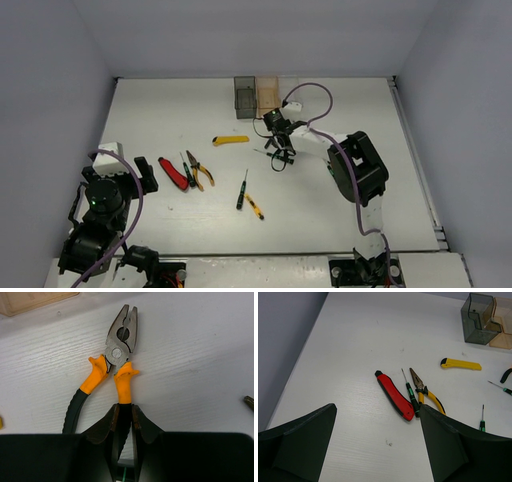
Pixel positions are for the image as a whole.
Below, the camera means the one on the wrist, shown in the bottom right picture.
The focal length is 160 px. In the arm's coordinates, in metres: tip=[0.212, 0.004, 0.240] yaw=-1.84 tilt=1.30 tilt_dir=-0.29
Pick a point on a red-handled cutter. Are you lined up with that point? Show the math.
Red-handled cutter: pixel (395, 395)
Spot straight below the gripper: (373, 437)
Gap right in the image ≈ 0.049 m
Gap up in the image ≈ 0.094 m
Image right, in the arm's axes = (cos(yaw), sin(yaw)) = (cos(-1.84), sin(-1.84)) = (-0.266, -0.964)
Image up, in the arm's axes = (-sin(yaw), cos(yaw)) = (0.964, -0.266)
Move = gap right × image right + gap up × image up = 0.049 × (-0.266, -0.964) + 0.094 × (0.964, -0.266) = (0.078, -0.072) m
Target = tip + move = (0.212, 0.004) + (0.078, -0.072) = (0.290, -0.068) m
Distance to move = √(0.078² + (-0.072)²) = 0.106 m
Lined up (within 0.02 m)? 0.106 ≥ 0.02, so no
